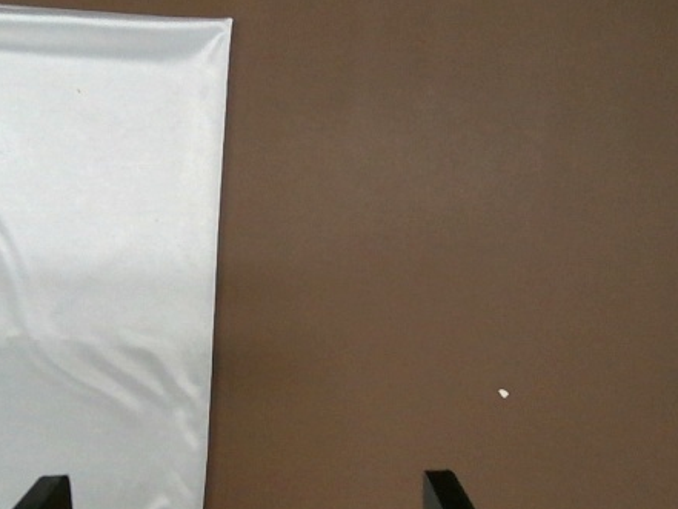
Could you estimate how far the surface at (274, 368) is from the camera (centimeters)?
60.3 cm
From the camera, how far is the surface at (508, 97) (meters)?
0.598 m
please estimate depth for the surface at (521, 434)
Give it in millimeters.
625 mm
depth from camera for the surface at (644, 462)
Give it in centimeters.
63.6 cm
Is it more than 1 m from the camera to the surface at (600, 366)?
No
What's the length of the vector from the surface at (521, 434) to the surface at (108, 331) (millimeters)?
437 mm
